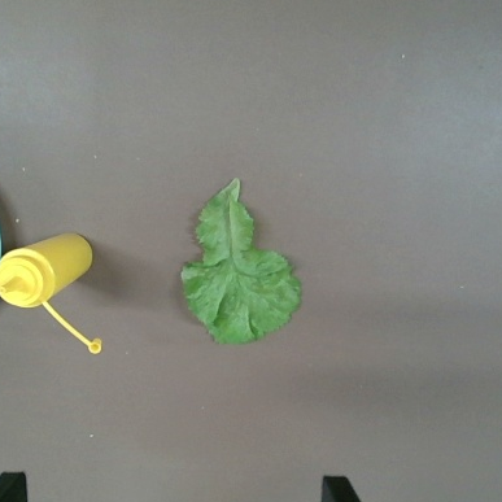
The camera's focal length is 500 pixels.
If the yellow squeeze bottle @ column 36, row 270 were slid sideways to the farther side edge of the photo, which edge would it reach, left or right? Right
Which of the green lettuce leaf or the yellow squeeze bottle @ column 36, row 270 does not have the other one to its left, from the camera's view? The yellow squeeze bottle
